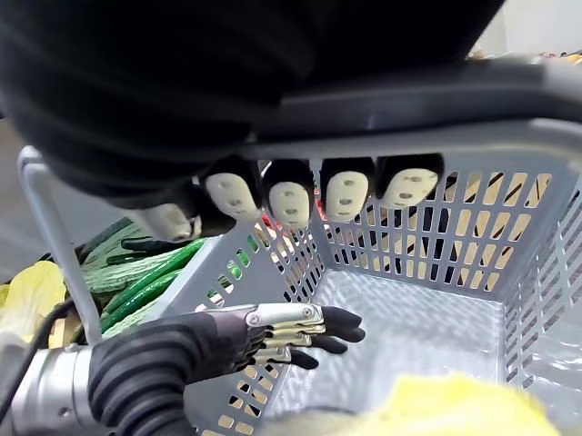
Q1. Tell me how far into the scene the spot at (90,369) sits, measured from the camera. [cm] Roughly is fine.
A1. 16

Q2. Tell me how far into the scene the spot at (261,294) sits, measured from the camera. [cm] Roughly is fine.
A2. 30

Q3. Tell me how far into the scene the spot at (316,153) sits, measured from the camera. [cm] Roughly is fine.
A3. 7

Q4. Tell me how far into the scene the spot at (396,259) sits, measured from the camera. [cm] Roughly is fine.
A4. 36

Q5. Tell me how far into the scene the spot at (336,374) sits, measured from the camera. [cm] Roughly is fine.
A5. 32

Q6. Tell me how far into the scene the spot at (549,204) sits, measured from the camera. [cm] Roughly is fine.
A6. 24

